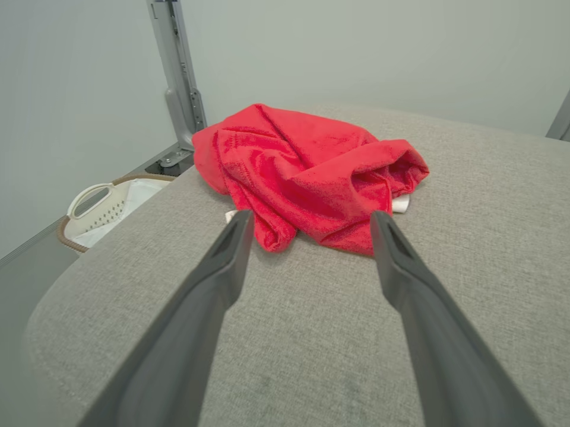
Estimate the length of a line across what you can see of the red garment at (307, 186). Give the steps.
True size ≈ 18.5 cm
Edges: (195, 162), (391, 205)
Size in the image = √((391 − 195)² + (205 − 162)²) = 201 px
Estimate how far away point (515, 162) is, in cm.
31.9
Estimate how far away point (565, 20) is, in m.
0.520
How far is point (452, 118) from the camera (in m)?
0.691
